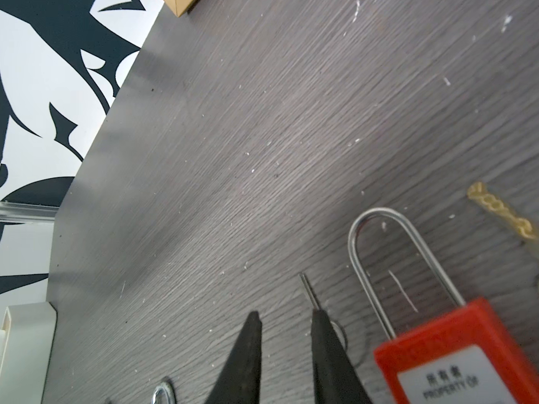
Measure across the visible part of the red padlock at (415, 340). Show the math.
Real size ≈ 3.5 cm
Endpoints: (379, 366), (468, 303)
Size in the image = √((468 − 379)² + (366 − 303)²) = 109 px
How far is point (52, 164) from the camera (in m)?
0.596
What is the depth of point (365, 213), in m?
0.119
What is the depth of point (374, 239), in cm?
11.6
